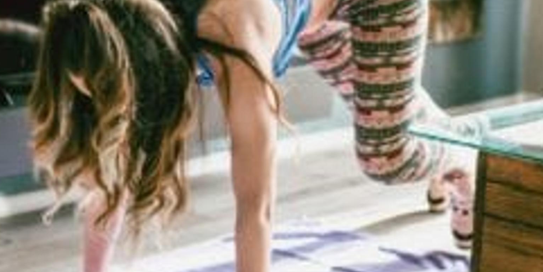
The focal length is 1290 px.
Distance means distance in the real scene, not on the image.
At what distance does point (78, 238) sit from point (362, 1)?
1.08m

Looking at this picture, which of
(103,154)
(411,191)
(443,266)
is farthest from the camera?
(411,191)

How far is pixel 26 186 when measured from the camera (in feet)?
11.5

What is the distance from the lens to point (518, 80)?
511 cm

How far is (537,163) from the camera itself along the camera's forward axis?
6.62ft

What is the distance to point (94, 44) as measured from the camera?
1.97 metres

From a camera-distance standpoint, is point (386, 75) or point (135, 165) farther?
point (386, 75)

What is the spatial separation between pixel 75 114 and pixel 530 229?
739 millimetres

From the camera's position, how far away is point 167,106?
6.83 feet

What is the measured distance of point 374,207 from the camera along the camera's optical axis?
3.57 metres

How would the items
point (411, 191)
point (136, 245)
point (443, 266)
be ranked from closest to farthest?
point (136, 245), point (443, 266), point (411, 191)

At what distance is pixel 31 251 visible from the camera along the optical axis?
3.13 m

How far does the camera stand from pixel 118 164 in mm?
2105

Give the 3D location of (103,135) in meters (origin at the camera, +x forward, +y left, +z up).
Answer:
(2.02, 0.26, 0.00)

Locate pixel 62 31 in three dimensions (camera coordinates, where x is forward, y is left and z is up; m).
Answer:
(2.00, 0.33, 0.16)

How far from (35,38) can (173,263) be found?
668 millimetres

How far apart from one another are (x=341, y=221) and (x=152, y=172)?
138 cm

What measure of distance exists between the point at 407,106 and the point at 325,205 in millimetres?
978

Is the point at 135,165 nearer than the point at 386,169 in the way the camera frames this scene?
Yes

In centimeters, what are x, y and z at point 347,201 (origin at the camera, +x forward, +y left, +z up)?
(362, -21, -18)

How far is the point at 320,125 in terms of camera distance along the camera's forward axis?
434cm

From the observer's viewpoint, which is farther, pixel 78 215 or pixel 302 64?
pixel 302 64

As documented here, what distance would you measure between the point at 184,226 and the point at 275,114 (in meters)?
1.20
